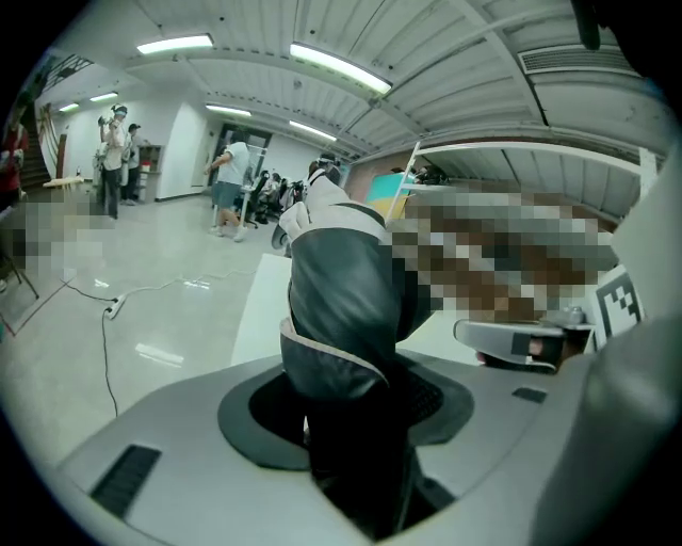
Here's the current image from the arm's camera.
Query: What's nearer the camera in this picture, the spot at column 291, row 133 or the spot at column 478, row 180?
Result: The spot at column 478, row 180 is nearer the lens.
Query: From the camera, how far is the spot at column 317, row 127?
Result: Maybe 3.33 metres.
Query: 3 metres — is the spot at column 299, row 164 closer than that to the camera? (yes/no)
Result: no
Query: How far away does the spot at column 198, row 231 sit from the point where this was shot?
Result: About 2.00 metres.
Query: i need the depth for the spot at column 383, row 169
Result: Estimated at 3.41 metres.
Query: Work out how far the spot at column 437, row 317 is from the camera's viewpoint.
Result: The camera is 0.47 metres from the spot at column 437, row 317.
Query: Find the real distance, not the image one, between the spot at column 383, row 169 and the spot at column 291, row 133.
Result: Close to 3.26 metres.
